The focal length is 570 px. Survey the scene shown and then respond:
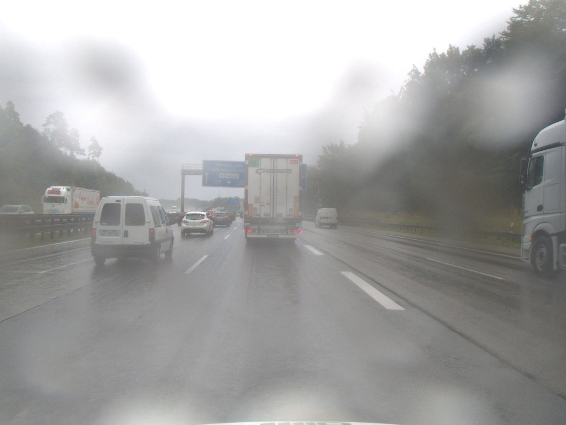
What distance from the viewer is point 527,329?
25.7ft

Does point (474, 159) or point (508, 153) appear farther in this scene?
point (474, 159)

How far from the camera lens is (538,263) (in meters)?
14.9

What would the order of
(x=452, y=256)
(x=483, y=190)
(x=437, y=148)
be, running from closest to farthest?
(x=452, y=256) → (x=483, y=190) → (x=437, y=148)

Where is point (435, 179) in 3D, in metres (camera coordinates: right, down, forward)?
(19.31, -3.98, 73.07)

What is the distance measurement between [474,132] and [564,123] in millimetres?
43395

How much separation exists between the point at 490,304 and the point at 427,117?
64786mm

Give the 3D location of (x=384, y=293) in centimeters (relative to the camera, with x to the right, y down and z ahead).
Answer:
(195, 147, 1098)

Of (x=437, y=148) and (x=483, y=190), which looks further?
(x=437, y=148)

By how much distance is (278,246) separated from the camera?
25696 millimetres

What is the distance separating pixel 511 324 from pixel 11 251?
59.7 feet

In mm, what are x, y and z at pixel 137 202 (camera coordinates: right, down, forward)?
(-3932, -249, 15429)

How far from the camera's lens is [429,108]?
7223 centimetres

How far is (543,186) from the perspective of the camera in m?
14.6

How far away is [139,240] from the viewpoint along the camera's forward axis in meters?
15.3

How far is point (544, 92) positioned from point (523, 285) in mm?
37748

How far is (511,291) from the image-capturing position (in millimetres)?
11723

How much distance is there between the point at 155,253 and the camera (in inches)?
606

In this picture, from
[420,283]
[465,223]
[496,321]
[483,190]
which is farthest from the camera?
[483,190]

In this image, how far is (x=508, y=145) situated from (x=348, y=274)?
4033 centimetres

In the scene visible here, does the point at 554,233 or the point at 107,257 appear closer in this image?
the point at 554,233

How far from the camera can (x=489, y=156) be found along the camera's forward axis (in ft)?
199

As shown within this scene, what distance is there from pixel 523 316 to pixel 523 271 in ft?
25.0
